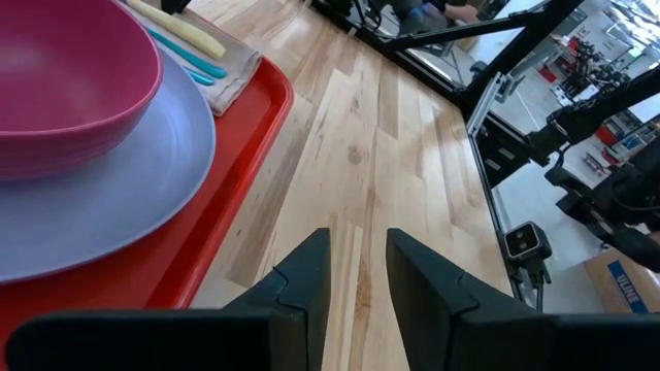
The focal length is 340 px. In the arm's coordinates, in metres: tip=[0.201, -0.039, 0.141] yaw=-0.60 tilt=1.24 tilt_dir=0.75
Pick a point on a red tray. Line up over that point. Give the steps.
Red tray: at (147, 277)
Spot straight below the gripper: below the picture
Gap right in the picture ~ -0.058 m
Gap up in the picture ~ 0.049 m
Picture right, in the arm's axes = (cos(yaw), sin(yaw)) = (cos(-0.60), sin(-0.60)) = (0.825, -0.565)
Picture up, in the arm's axes = (-sin(yaw), cos(yaw)) = (0.565, 0.825)
Move = gap right * picture right + gap up * picture up = -0.058 * (0.825, -0.565) + 0.049 * (0.565, 0.825) = (-0.020, 0.073) m
Target = tip + move = (0.201, -0.039) + (-0.020, 0.073) = (0.181, 0.034) m
Distance to move = sqrt((-0.020)**2 + 0.073**2) = 0.076 m
Lined up before moving (within 0.02 m)? 0.076 >= 0.02, so no
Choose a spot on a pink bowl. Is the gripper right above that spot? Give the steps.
Pink bowl: at (80, 73)
Spot straight below the gripper: below the picture
Gap right in the picture ~ -0.156 m
Gap up in the picture ~ 0.161 m
Picture right, in the arm's axes = (cos(yaw), sin(yaw)) = (cos(-0.60), sin(-0.60)) = (0.825, -0.565)
Picture up, in the arm's axes = (-sin(yaw), cos(yaw)) = (0.565, 0.825)
Move = gap right * picture right + gap up * picture up = -0.156 * (0.825, -0.565) + 0.161 * (0.565, 0.825) = (-0.038, 0.221) m
Target = tip + move = (0.201, -0.039) + (-0.038, 0.221) = (0.163, 0.182) m
Distance to move = sqrt((-0.038)**2 + 0.221**2) = 0.224 m
Lined up (within 0.02 m)? 0.224 >= 0.02, so no
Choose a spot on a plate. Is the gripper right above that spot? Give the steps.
Plate: at (74, 215)
Spot straight below the gripper: below the picture
Gap right in the picture ~ -0.113 m
Gap up in the picture ~ 0.073 m
Picture right, in the arm's axes = (cos(yaw), sin(yaw)) = (cos(-0.60), sin(-0.60)) = (0.825, -0.565)
Picture up, in the arm's axes = (-sin(yaw), cos(yaw)) = (0.565, 0.825)
Move = gap right * picture right + gap up * picture up = -0.113 * (0.825, -0.565) + 0.073 * (0.565, 0.825) = (-0.052, 0.124) m
Target = tip + move = (0.201, -0.039) + (-0.052, 0.124) = (0.149, 0.085) m
Distance to move = sqrt((-0.052)**2 + 0.124**2) = 0.134 m
Lined up (within 0.02 m)? 0.134 >= 0.02, so no
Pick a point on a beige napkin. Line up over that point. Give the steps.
Beige napkin: at (239, 61)
Spot straight below the gripper: below the picture
Gap right in the picture ~ -0.066 m
Gap up in the picture ~ 0.315 m
Picture right, in the arm's axes = (cos(yaw), sin(yaw)) = (cos(-0.60), sin(-0.60)) = (0.825, -0.565)
Picture up, in the arm's axes = (-sin(yaw), cos(yaw)) = (0.565, 0.825)
Move = gap right * picture right + gap up * picture up = -0.066 * (0.825, -0.565) + 0.315 * (0.565, 0.825) = (0.124, 0.297) m
Target = tip + move = (0.201, -0.039) + (0.124, 0.297) = (0.325, 0.258) m
Distance to move = sqrt(0.124**2 + 0.297**2) = 0.322 m
Lined up before moving (within 0.02 m)? 0.322 >= 0.02, so no
